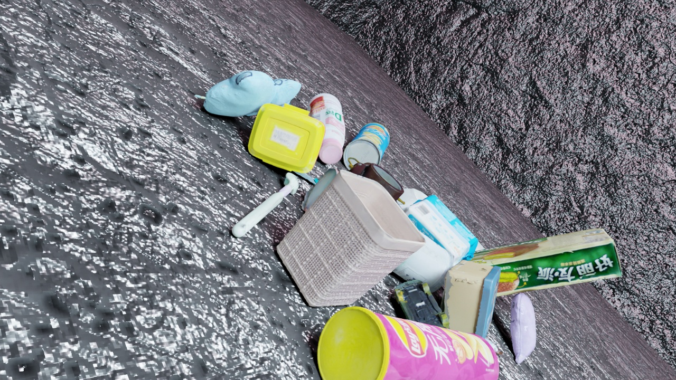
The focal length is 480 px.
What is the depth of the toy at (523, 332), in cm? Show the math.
Opposite edges: (520, 292), (524, 359)
True size ≈ 11.0 cm
Size in pixels = √((524 - 520)² + (359 - 292)²) = 67 px
Depth = focal length × true size / size in pixels = 480 × 11.0 / 67 = 78.8 cm
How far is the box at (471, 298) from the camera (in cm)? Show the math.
Opposite edges: (475, 262), (462, 331)
True size ≈ 9.3 cm
Size in pixels = √((475 - 462)² + (331 - 262)²) = 70 px
Depth = focal length × true size / size in pixels = 480 × 9.3 / 70 = 63.8 cm
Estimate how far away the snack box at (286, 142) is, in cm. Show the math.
Opposite edges: (252, 124), (320, 147)
True size ≈ 9.7 cm
Size in pixels = √((320 - 252)² + (147 - 124)²) = 72 px
Depth = focal length × true size / size in pixels = 480 × 9.7 / 72 = 64.7 cm
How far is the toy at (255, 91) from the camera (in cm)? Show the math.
Opposite edges: (206, 111), (297, 81)
True size ≈ 12.9 cm
Size in pixels = √((297 - 206)² + (111 - 81)²) = 96 px
Depth = focal length × true size / size in pixels = 480 × 12.9 / 96 = 64.5 cm
